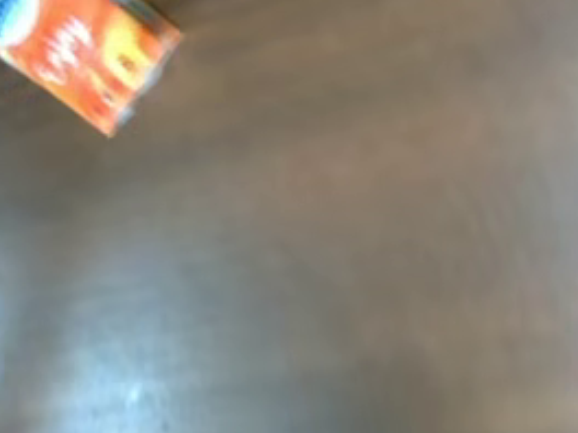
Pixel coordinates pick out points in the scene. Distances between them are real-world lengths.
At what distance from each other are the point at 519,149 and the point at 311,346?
144mm

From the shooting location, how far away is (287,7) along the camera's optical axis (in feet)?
0.939

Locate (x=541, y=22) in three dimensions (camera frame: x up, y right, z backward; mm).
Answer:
(75, 98, -270)

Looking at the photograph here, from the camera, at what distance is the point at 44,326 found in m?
0.398

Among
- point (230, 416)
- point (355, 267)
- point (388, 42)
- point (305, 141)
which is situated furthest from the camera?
point (230, 416)

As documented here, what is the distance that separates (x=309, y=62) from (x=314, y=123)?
28 millimetres

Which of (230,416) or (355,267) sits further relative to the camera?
(230,416)

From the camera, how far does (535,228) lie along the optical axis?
312mm

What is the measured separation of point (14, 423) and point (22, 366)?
1.90 inches

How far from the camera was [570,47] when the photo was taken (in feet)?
0.892

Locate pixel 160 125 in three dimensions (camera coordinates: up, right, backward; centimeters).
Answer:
(4.2, -5.9, -32.4)

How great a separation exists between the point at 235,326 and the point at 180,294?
3.3cm

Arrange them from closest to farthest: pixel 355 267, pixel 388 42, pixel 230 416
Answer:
pixel 388 42
pixel 355 267
pixel 230 416

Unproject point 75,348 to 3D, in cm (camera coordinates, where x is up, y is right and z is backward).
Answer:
(-7.3, -11.8, -40.1)

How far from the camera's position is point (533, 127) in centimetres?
29.0

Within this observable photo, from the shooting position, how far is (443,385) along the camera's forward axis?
0.363m

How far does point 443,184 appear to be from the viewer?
0.311m

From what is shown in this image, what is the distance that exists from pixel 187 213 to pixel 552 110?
6.75 inches

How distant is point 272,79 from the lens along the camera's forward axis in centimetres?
30.3

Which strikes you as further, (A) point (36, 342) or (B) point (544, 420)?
(A) point (36, 342)

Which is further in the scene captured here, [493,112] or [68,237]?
[68,237]

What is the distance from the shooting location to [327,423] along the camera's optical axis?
1.280ft

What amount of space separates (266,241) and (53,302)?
13.0 cm
